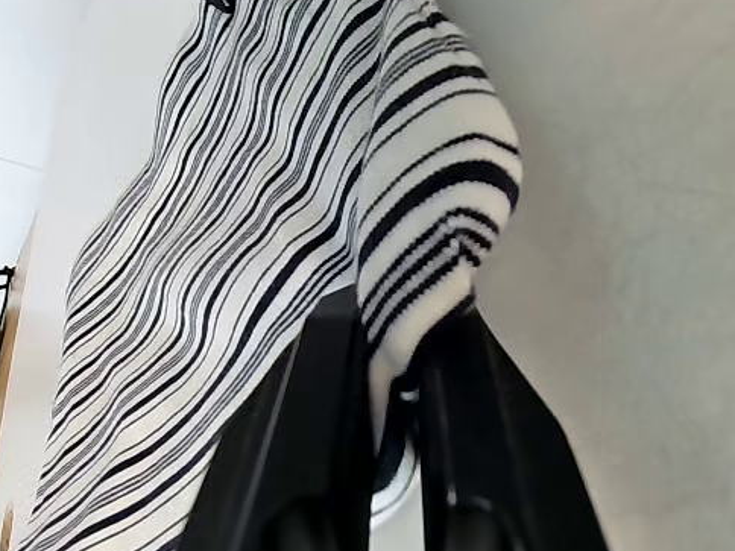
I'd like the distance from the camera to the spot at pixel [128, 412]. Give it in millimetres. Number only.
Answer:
194
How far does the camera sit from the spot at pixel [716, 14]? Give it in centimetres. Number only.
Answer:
8.3
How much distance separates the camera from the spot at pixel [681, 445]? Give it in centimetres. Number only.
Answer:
7.5
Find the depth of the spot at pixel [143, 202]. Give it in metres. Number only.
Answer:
0.252
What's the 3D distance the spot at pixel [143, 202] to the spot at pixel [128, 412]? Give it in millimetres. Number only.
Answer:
111
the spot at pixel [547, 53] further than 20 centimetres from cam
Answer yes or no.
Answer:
no
